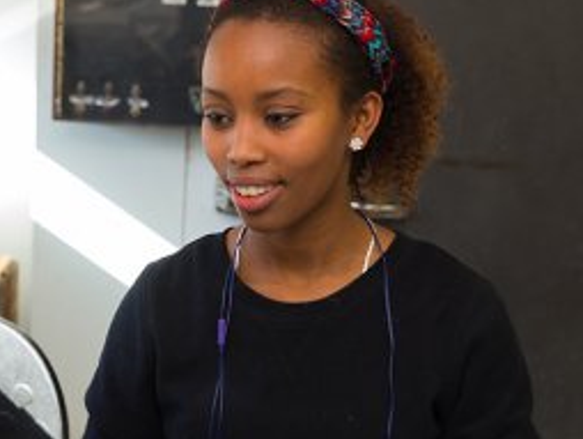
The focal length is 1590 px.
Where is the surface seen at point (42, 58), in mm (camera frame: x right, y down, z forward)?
(-434, -281, 2782)

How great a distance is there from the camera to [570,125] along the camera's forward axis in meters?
2.67

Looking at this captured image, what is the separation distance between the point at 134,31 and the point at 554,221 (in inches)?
30.4

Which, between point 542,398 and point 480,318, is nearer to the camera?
point 480,318

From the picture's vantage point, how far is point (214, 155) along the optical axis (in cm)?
159

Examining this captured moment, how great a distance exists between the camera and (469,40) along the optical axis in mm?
2631

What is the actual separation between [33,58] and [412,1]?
1338 mm

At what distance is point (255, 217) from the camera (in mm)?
1588

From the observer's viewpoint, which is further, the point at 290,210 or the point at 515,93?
the point at 515,93

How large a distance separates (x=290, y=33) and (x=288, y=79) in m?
0.05

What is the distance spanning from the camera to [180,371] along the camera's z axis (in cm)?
161

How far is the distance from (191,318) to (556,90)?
1200mm

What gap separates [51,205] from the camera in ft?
9.15

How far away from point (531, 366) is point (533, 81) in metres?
0.48

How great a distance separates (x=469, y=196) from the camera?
267 cm

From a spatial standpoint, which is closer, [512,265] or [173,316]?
[173,316]

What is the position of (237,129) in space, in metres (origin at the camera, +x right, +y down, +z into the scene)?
(-0.05, -0.09, 1.57)

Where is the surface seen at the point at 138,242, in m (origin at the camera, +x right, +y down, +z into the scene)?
(-0.27, 0.04, 2.78)

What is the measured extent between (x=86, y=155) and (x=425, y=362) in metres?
1.31

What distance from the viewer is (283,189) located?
5.16 feet

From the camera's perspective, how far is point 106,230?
9.14 feet
